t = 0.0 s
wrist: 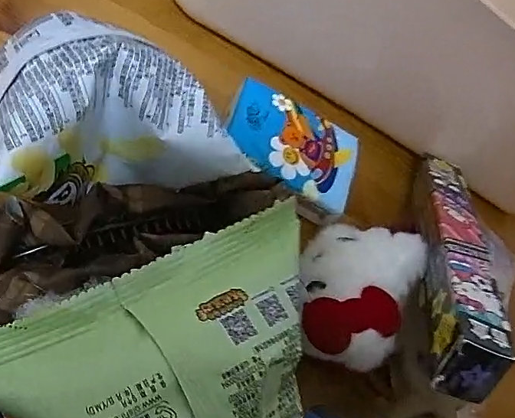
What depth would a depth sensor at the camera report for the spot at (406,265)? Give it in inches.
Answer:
About 8.8 in.
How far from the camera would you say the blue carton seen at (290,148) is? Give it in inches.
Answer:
About 9.8 in.
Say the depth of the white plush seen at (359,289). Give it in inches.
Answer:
About 8.4 in.
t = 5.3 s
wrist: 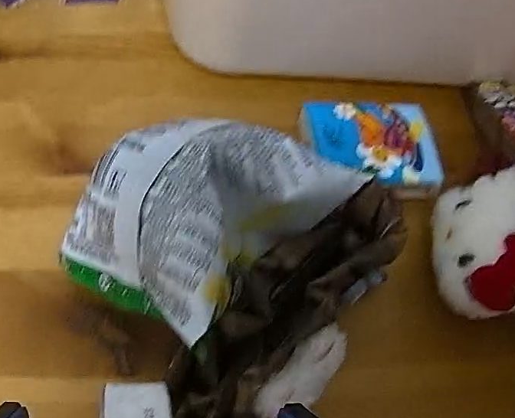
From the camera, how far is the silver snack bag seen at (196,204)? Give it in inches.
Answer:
About 7.0 in.
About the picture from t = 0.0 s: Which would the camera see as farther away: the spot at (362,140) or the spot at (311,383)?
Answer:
The spot at (362,140).
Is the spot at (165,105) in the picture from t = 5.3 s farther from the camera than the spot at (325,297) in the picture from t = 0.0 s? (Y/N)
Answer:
Y.
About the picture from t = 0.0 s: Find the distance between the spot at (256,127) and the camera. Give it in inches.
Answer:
About 9.7 in.
